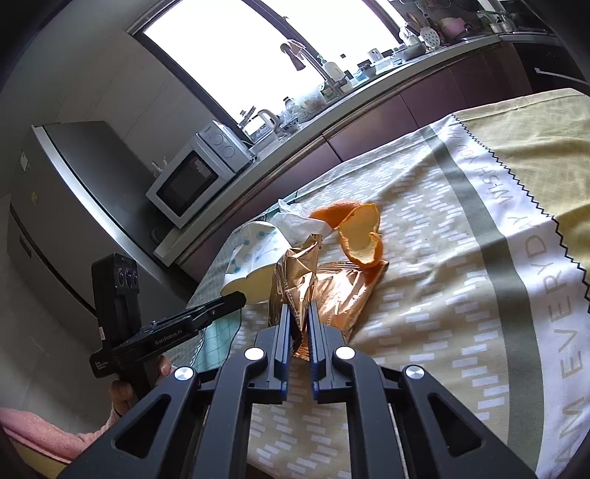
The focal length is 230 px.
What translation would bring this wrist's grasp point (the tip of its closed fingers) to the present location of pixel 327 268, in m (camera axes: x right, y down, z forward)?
(0.032, -0.023, 0.108)

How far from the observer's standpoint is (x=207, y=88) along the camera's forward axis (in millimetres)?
1009

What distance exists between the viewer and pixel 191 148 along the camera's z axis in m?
0.759

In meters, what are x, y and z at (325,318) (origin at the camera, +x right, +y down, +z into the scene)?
(0.023, 0.049, 0.171)

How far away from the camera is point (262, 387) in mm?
66

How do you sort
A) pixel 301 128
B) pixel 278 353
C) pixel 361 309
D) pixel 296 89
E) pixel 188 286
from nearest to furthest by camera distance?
pixel 278 353 → pixel 361 309 → pixel 301 128 → pixel 188 286 → pixel 296 89

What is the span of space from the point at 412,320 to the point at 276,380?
0.341 feet

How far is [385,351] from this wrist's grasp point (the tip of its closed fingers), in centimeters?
6.6

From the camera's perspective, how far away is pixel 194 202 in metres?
0.888

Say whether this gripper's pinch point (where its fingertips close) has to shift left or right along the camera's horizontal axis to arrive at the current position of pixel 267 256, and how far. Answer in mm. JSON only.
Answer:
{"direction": "left", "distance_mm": 27}

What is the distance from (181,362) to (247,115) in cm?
111.1

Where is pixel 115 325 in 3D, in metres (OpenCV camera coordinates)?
(-0.158, 0.061, 0.144)

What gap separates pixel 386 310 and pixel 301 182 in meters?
0.626

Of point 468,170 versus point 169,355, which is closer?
point 468,170

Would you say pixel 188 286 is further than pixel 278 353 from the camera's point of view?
Yes

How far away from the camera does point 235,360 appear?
0.073 meters

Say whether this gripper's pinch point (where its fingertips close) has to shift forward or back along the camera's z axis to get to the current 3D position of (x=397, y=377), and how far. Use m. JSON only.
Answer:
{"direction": "back", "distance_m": 0.059}

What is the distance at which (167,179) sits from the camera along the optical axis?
32.23 inches

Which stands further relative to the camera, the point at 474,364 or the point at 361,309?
the point at 361,309

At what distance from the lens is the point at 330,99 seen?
97.9 cm

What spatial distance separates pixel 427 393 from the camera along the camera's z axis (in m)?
0.054

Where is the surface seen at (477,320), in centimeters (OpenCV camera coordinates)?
(11.1, 4.0, 10.1)

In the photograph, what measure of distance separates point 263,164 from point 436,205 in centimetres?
58.9

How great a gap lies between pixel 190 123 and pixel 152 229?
646mm

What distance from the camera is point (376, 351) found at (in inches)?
5.49

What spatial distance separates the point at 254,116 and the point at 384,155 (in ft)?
3.012

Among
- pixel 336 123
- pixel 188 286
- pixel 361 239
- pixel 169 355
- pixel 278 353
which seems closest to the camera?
pixel 278 353
